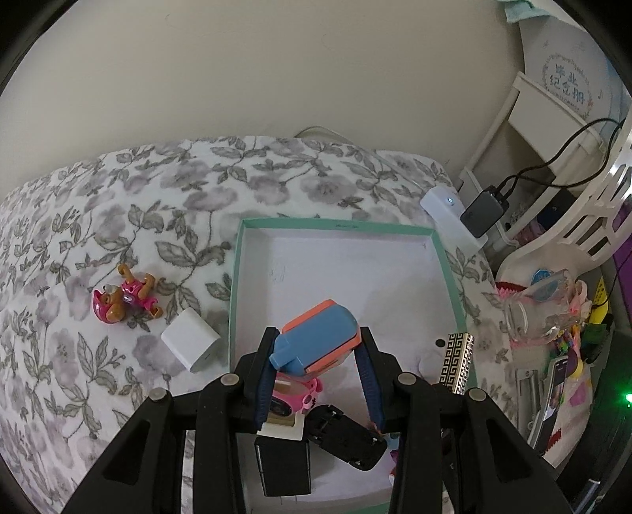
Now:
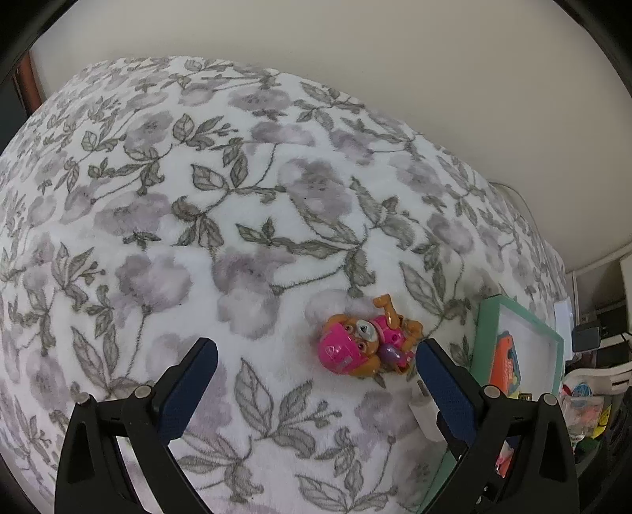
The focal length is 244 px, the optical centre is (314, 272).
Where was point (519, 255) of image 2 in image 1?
[322, 177]
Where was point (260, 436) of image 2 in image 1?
[90, 379]
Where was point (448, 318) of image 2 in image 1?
[201, 265]
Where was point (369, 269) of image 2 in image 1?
[134, 256]
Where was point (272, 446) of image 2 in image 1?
[96, 386]
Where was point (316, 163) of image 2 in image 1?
[112, 208]
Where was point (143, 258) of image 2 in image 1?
[44, 299]
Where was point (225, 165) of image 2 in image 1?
[71, 235]
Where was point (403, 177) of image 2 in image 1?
[167, 183]
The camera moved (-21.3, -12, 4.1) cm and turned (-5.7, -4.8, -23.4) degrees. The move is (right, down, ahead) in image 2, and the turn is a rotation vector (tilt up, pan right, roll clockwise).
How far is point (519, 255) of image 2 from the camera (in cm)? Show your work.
Match in image 1: (322, 177)
Lens distortion: too large to triangulate
Estimated depth ~ 27.2 cm
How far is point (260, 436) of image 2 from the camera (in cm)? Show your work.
Match in image 1: (90, 379)
Lens distortion: too large to triangulate
Estimated depth ~ 14.2 cm
